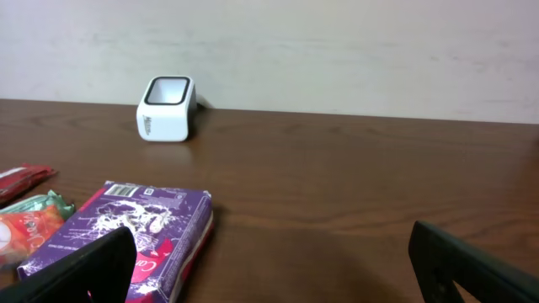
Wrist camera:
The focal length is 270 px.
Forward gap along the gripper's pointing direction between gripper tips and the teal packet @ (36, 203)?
around 175mm
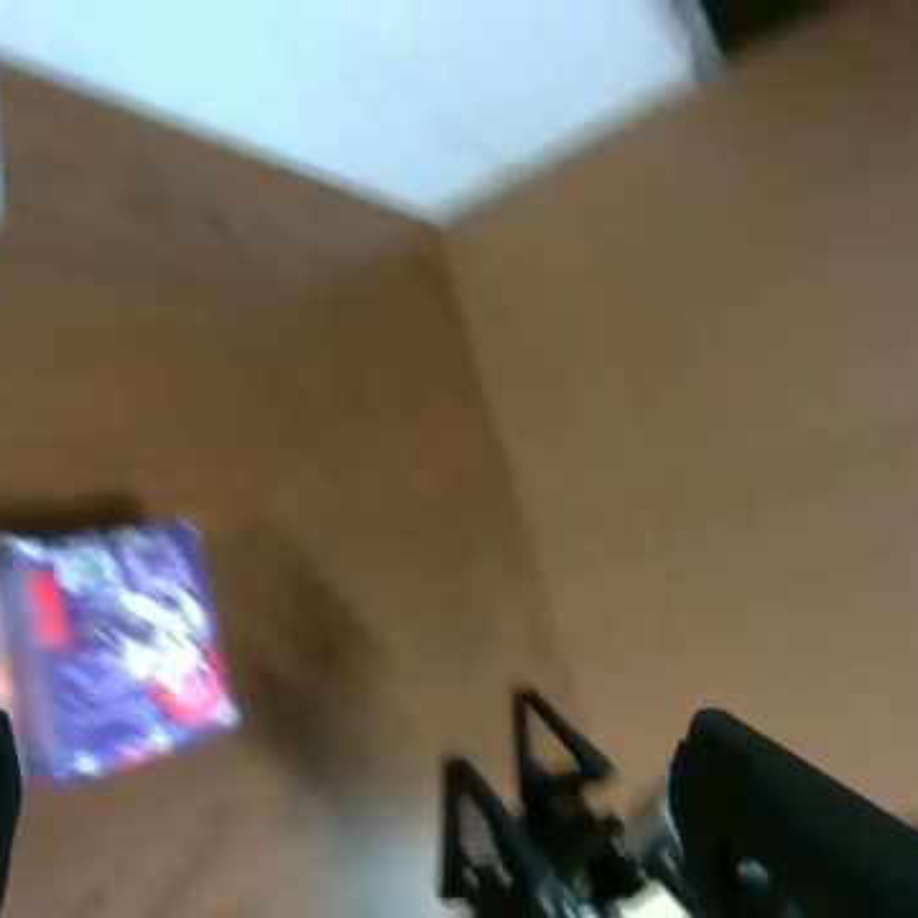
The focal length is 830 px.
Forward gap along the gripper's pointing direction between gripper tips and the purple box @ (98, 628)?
around 276mm
